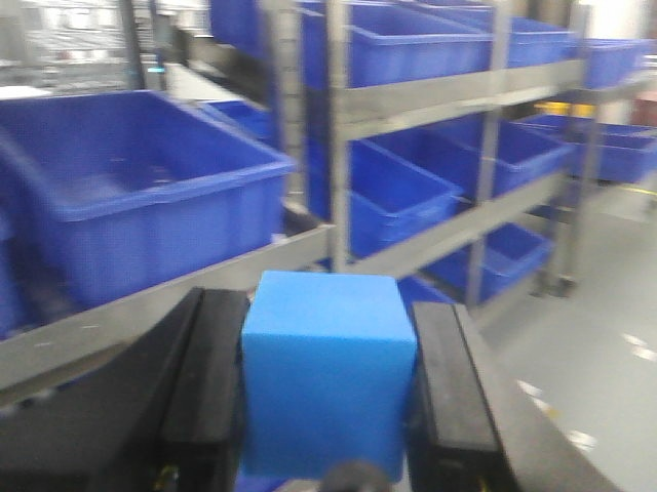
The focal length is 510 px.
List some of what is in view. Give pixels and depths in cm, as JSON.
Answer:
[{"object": "blue block", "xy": [326, 370], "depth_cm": 9.8}]

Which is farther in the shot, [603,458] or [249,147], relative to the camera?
[603,458]

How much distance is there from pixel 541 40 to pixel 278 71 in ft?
3.070

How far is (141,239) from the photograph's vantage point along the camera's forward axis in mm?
695

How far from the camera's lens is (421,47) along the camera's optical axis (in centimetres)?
110.1

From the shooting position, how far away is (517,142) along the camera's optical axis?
75.67 inches

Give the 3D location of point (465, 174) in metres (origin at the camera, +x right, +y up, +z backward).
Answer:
(0.468, 0.157, -1.599)

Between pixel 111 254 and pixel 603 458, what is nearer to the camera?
pixel 111 254

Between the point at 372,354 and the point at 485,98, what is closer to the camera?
the point at 372,354

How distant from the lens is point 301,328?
98 millimetres

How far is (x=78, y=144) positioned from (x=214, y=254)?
1.488 feet

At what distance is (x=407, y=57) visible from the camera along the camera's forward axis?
3.500 ft

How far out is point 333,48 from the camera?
2.932 feet

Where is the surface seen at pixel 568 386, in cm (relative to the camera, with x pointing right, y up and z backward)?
(79.1, -50.7, -161.9)

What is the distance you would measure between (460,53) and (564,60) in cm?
58.3

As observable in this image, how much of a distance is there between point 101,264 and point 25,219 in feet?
0.541

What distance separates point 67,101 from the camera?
997mm

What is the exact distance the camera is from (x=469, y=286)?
1704mm
